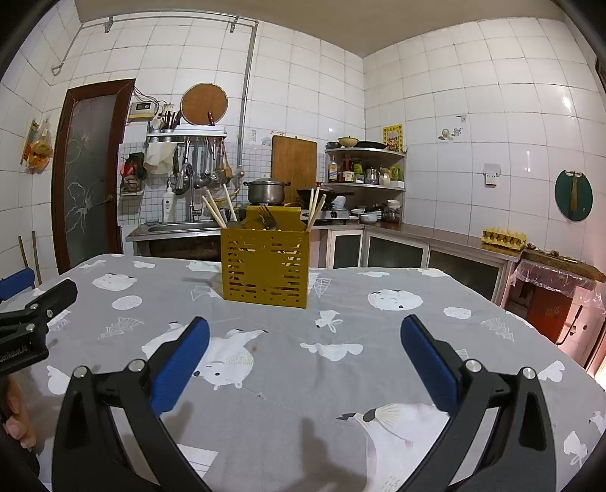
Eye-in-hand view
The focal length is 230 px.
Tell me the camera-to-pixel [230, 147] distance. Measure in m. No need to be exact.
1.6

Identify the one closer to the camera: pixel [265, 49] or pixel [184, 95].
pixel [184, 95]

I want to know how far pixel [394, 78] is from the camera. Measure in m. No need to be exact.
1.8

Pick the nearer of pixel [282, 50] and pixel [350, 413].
pixel [350, 413]

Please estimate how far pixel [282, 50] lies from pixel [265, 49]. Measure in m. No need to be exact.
0.2

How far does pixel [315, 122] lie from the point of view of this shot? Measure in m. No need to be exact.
1.9

